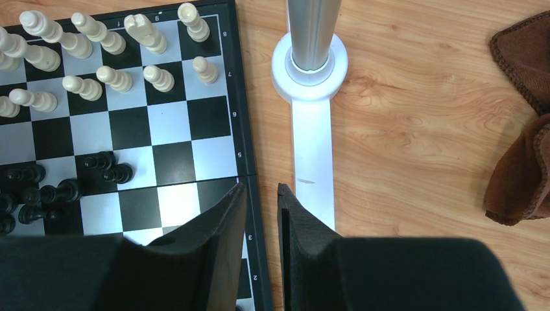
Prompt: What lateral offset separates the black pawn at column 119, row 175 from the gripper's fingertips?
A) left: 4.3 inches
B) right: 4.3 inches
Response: A

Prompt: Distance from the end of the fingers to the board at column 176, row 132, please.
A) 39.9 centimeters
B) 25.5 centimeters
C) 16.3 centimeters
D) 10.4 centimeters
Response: D

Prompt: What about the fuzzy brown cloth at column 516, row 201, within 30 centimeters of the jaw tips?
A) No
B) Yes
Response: B

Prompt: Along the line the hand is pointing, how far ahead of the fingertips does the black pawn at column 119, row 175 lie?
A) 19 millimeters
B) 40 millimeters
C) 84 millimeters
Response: B

